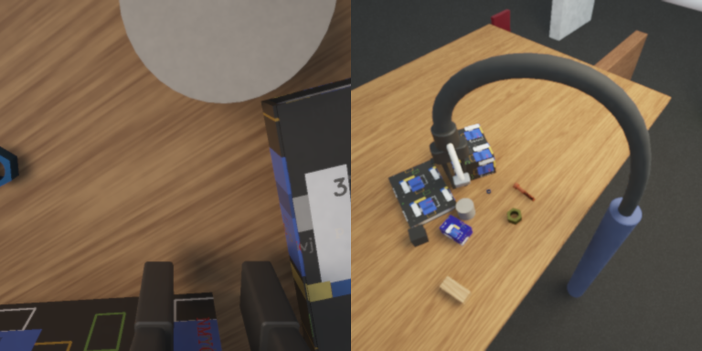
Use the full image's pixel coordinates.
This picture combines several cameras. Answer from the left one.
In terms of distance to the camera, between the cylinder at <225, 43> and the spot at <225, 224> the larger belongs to the spot at <225, 224>.
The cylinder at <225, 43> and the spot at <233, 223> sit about seventy-seven millimetres from each other.
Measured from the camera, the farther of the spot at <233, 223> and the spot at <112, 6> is the spot at <233, 223>.
